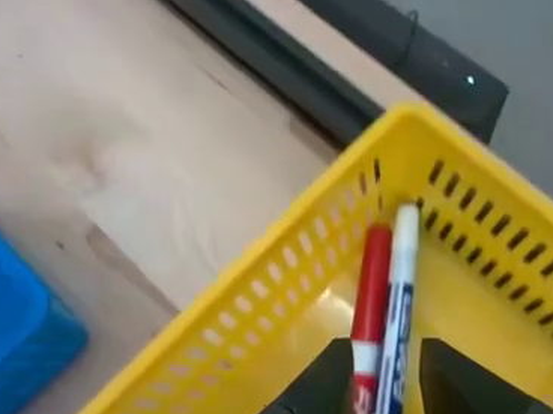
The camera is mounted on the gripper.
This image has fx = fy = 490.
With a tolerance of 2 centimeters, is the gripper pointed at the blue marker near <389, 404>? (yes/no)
No

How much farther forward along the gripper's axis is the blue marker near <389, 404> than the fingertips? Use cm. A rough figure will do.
5 centimeters ahead.

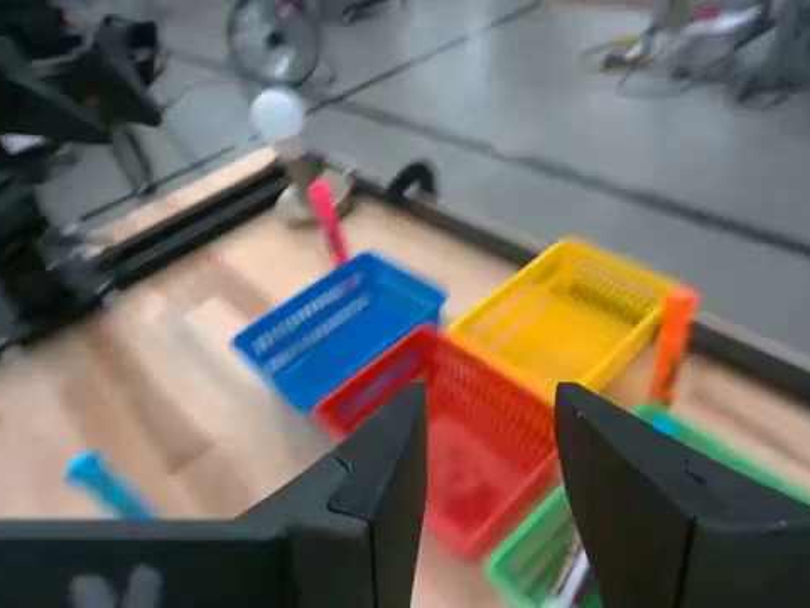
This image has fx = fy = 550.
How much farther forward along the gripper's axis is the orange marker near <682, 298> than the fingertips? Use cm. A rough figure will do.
21 centimeters ahead.

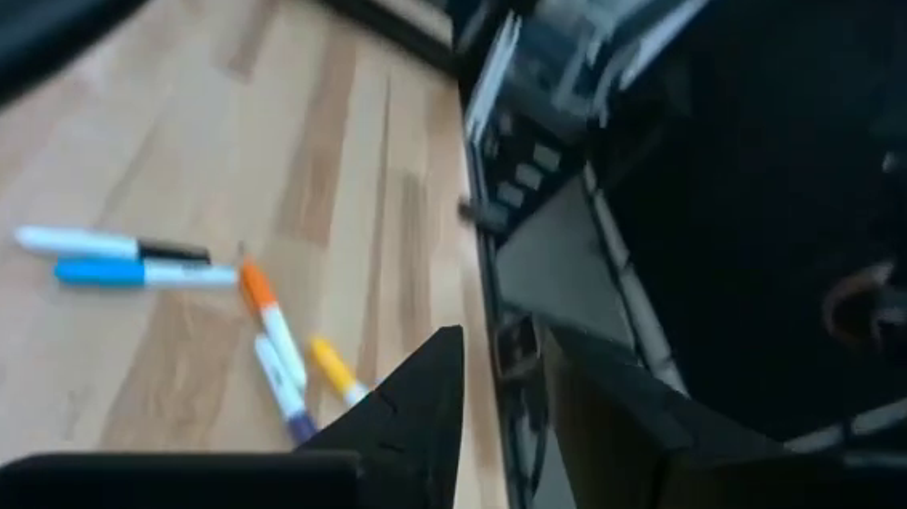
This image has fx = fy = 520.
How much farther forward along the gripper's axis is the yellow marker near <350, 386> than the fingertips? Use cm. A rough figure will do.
17 centimeters ahead.

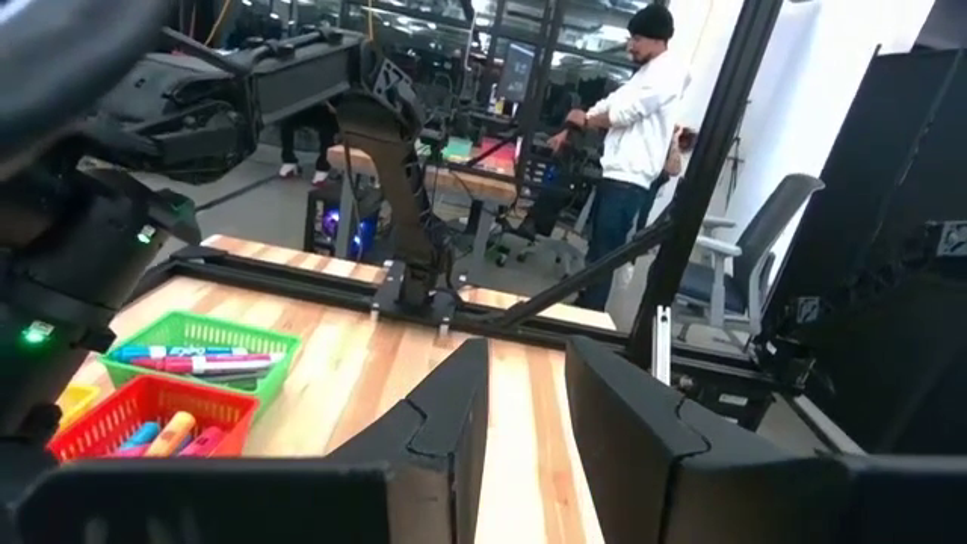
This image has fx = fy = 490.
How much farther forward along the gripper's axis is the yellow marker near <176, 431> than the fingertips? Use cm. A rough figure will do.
24 centimeters ahead.

